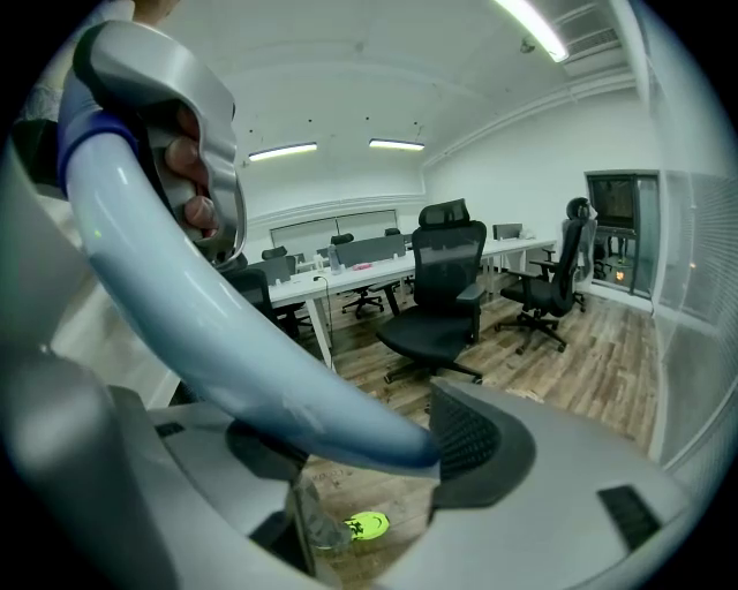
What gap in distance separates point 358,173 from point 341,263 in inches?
148.41

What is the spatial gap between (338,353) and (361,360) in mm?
325

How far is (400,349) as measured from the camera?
103.8 centimetres

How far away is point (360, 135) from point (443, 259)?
413.0 cm

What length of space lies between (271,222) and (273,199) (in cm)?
61.0

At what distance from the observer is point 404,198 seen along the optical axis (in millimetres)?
4717

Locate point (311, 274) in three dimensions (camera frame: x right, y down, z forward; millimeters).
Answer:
(-662, -245, 1885)

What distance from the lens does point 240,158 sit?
2.54 meters

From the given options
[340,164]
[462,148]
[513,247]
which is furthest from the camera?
[340,164]

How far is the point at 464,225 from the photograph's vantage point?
1.08 m

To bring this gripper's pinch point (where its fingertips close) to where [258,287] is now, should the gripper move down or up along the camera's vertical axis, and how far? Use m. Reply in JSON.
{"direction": "up", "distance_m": 0.114}

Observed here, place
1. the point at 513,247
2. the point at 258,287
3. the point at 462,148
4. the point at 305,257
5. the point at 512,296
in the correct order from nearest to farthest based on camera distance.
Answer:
the point at 258,287 → the point at 512,296 → the point at 513,247 → the point at 462,148 → the point at 305,257

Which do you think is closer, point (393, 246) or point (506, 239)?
point (393, 246)

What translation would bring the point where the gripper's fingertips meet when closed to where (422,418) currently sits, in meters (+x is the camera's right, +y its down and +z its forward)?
(0.354, 0.770, 0.900)

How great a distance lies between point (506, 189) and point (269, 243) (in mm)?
5827

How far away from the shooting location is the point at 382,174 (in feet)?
14.14

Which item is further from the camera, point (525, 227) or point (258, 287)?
point (525, 227)

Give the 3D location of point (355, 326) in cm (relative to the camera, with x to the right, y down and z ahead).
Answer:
(-22.0, 43.3, 247.3)

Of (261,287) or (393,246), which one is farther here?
(393,246)

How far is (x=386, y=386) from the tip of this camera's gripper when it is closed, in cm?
142.8

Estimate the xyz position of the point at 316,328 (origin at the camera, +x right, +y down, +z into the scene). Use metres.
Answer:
(-0.439, 0.261, 1.356)

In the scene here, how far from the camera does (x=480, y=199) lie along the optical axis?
3.30 m

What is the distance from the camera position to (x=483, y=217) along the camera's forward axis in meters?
3.37

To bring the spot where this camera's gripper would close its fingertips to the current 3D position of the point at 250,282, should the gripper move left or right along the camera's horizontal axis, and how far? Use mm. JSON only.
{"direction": "left", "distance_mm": 770}

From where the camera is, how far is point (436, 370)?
1.22 metres

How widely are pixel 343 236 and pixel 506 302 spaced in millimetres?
2913

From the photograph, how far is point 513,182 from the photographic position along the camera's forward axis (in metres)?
2.44
